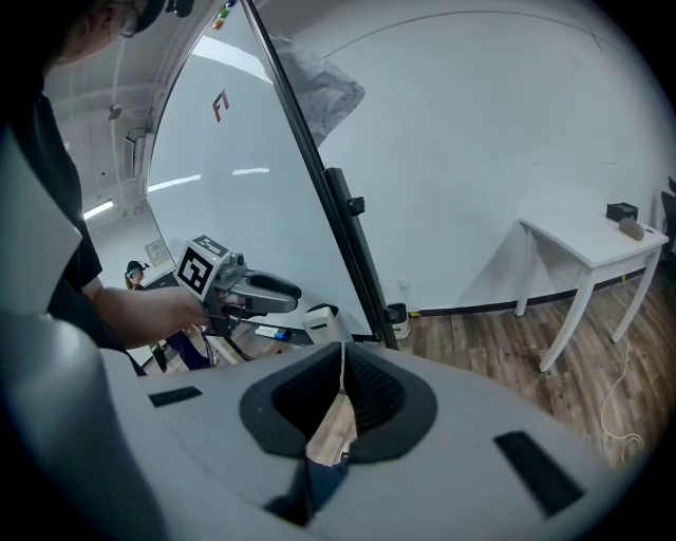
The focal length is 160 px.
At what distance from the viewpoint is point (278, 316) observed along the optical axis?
0.433m

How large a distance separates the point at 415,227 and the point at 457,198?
1.046 feet

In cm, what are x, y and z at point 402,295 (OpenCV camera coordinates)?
(51.1, 24.1, 126.9)

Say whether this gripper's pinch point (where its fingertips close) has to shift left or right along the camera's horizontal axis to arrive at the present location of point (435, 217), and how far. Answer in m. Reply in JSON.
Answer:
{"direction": "right", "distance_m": 0.592}

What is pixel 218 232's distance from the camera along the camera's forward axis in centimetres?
36.9

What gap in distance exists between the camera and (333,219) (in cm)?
22.6

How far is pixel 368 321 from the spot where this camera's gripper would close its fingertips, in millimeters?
216

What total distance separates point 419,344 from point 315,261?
3.962ft

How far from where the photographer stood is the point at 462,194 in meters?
0.761

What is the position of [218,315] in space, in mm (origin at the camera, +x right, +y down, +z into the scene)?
(-186, 73, 198)

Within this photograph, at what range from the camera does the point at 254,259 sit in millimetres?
352

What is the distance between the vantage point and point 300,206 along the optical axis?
240 mm

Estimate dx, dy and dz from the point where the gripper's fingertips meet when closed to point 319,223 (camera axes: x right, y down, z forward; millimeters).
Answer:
(-28, -120, 136)

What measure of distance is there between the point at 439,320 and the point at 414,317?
22.2 cm

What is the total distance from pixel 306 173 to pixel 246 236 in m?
0.210

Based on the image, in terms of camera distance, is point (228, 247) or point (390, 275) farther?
point (390, 275)

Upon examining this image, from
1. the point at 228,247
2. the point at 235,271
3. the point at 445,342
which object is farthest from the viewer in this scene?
the point at 445,342

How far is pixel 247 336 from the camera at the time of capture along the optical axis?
190.7cm

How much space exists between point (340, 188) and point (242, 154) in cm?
21.0

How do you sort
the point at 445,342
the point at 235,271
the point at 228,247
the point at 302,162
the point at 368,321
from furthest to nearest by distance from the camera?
the point at 445,342 > the point at 228,247 > the point at 368,321 > the point at 235,271 > the point at 302,162

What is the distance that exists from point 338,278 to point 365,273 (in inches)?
2.35

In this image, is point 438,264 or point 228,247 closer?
point 228,247

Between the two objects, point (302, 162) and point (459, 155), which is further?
point (459, 155)

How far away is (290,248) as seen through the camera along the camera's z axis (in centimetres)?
29.1

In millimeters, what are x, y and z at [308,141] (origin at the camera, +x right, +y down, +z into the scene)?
(-45, -173, 184)

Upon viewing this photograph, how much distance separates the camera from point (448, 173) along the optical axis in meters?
0.736

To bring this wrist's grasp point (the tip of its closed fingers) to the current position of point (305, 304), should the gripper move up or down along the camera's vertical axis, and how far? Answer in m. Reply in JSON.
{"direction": "down", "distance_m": 0.035}
